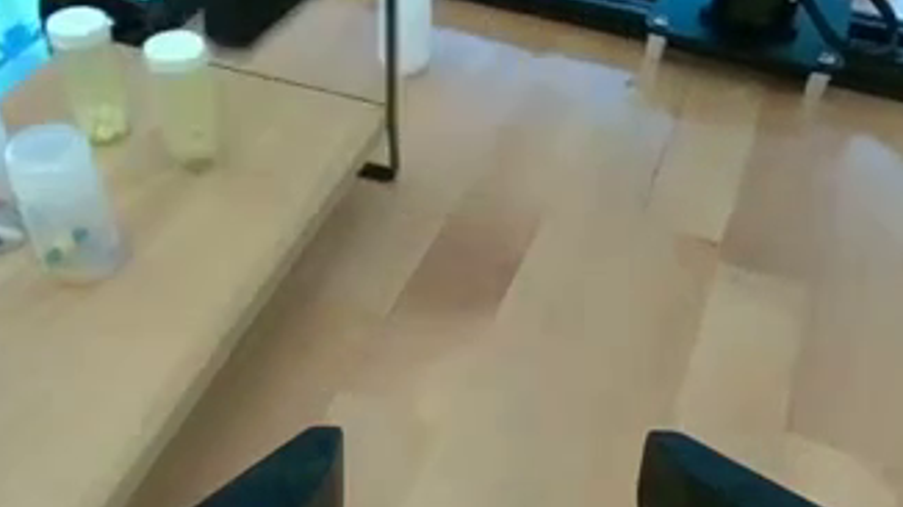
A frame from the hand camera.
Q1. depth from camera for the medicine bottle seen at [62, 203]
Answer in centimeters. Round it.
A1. 35 centimeters

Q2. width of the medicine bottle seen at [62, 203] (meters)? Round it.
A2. 0.03 meters

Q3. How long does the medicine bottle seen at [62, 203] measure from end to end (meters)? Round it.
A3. 0.07 meters

